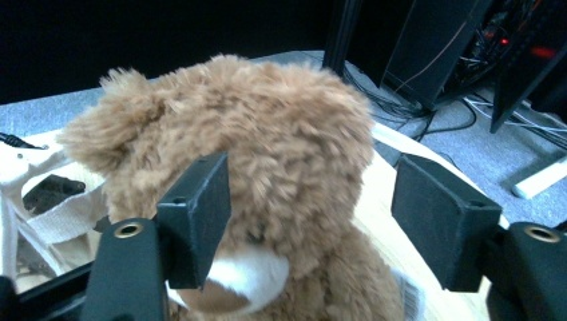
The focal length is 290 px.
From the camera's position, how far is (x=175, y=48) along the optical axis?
1290mm

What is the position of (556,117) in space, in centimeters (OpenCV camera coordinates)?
(153.2, -24.0, 161.6)

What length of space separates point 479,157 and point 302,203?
5.140 ft

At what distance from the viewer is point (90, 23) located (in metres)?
1.070

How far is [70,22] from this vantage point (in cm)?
104.1

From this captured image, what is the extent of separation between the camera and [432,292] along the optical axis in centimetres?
32.3

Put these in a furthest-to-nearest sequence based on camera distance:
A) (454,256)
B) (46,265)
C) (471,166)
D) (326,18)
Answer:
1. (326,18)
2. (471,166)
3. (46,265)
4. (454,256)

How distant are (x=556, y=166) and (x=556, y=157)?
0.506ft

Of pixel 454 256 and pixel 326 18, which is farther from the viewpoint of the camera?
pixel 326 18

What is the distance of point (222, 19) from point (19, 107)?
3.048 feet

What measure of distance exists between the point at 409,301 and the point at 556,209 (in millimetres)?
1475

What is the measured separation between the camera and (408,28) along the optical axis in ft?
4.180

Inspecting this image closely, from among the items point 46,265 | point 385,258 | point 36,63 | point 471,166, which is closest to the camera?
point 46,265

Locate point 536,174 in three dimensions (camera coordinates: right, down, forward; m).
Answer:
(1.131, 0.065, 1.284)

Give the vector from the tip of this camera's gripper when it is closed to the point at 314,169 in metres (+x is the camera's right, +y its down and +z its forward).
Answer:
(0.005, -0.003, 0.014)

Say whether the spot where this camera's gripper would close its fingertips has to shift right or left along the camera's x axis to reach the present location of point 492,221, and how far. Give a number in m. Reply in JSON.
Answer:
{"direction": "right", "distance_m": 0.040}

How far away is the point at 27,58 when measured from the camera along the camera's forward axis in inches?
41.85

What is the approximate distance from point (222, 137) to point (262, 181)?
2.6 cm

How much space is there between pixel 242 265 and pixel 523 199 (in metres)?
1.529

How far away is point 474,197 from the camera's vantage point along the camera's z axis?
7.2cm

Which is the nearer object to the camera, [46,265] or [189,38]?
[46,265]

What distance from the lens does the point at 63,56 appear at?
111.0 cm

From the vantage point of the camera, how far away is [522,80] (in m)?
1.262

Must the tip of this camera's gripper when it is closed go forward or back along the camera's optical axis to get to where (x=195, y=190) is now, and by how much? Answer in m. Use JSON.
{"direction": "back", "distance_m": 0.040}

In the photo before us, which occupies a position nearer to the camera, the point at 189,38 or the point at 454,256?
the point at 454,256

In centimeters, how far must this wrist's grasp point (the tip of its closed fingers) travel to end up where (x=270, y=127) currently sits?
2.8

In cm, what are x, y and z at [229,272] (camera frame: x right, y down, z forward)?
(-2.2, 4.5, 11.7)
